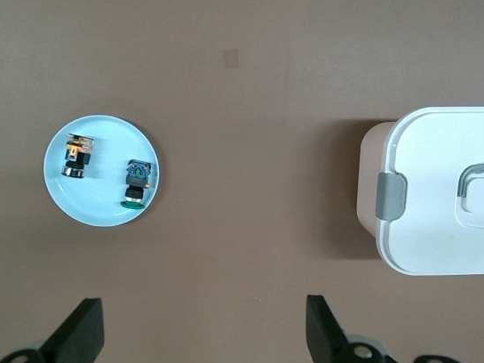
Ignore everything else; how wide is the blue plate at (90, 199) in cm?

18.5

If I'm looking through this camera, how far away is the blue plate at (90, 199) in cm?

58.2

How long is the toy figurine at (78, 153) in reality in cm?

6.6

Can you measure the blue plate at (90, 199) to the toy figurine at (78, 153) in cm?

8.9

